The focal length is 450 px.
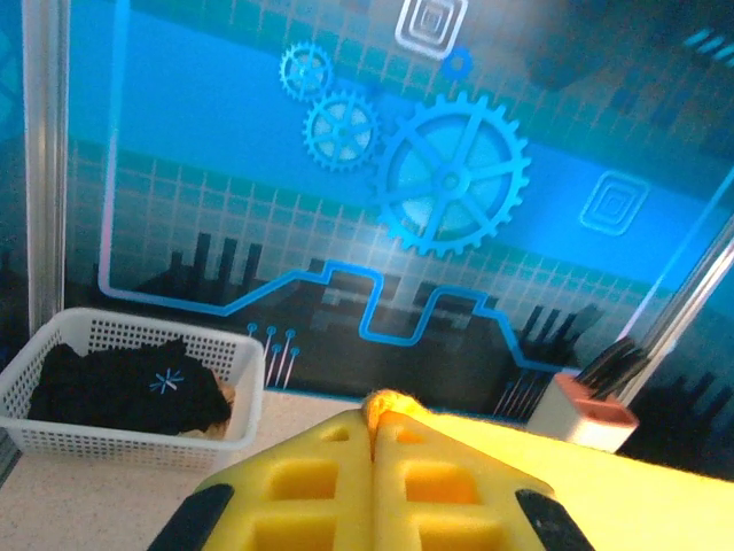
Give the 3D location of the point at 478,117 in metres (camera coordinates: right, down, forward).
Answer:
(0.182, -0.255, 0.722)

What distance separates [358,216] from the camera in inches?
30.40

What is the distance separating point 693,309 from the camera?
938mm

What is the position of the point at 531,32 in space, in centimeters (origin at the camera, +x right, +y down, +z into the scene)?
(25.0, -36.8, 67.2)

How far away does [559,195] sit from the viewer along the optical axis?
0.811 metres

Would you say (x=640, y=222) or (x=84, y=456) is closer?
(x=84, y=456)

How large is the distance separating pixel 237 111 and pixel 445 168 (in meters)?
0.344

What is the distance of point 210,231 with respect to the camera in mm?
743

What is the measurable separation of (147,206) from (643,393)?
110.6 centimetres

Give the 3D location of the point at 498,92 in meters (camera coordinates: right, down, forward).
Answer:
(0.209, -0.291, 0.708)

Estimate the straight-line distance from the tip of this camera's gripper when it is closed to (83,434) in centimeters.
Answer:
62.7

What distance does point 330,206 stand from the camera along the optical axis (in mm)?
756

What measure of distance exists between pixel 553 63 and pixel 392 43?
0.261 meters

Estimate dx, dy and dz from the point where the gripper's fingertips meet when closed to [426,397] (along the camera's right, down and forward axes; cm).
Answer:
(13.1, 24.1, 90.7)

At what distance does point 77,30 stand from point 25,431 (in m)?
0.521

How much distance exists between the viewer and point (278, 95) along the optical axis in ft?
2.165

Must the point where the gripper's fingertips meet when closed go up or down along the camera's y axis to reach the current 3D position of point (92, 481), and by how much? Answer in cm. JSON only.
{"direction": "down", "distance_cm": 25.7}

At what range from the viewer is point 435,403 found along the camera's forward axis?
3.328ft

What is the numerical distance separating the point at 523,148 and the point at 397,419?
76.3 cm

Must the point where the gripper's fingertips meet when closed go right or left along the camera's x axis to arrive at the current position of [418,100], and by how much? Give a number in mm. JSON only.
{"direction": "right", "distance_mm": 78}

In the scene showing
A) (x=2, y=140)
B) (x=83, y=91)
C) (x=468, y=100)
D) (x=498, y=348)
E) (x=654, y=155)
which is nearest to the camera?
(x=2, y=140)

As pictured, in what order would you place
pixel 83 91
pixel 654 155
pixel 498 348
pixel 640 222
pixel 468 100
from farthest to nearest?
pixel 498 348
pixel 640 222
pixel 654 155
pixel 468 100
pixel 83 91

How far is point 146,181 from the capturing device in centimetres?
68.7

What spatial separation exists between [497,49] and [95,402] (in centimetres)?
81.0

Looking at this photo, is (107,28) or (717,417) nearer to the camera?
(107,28)

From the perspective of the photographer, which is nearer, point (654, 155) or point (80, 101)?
point (80, 101)

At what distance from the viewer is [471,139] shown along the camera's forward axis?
2.424ft
